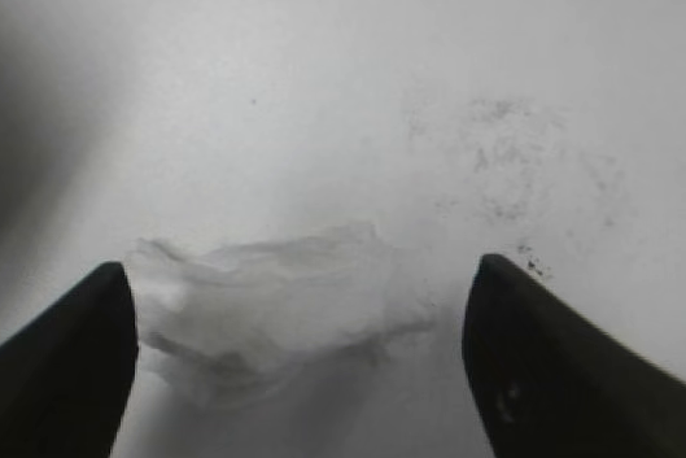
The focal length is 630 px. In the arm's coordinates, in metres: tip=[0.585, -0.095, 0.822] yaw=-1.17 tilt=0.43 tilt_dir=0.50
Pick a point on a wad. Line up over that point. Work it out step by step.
Wad: at (269, 308)
Going straight down, the gripper lands at: (308, 280)
Gap right in the image ≈ -0.010 m
Gap up in the image ≈ -0.006 m
Image right, in the arm's axes = (cos(yaw), sin(yaw)) = (cos(-1.17), sin(-1.17)) = (0.390, -0.921)
Image up, in the arm's axes = (-sin(yaw), cos(yaw)) = (0.921, 0.390)
Move = gap right × image right + gap up × image up = -0.010 × (0.390, -0.921) + (-0.006) × (0.921, 0.390) = (-0.009, 0.007) m
Goal = tip + move = (0.585, -0.095) + (-0.009, 0.007) = (0.576, -0.088) m
Length of the move = √((-0.009)² + 0.007²) = 0.011 m
Lined up already (within 0.02 m)? 0.011 < 0.02, so yes
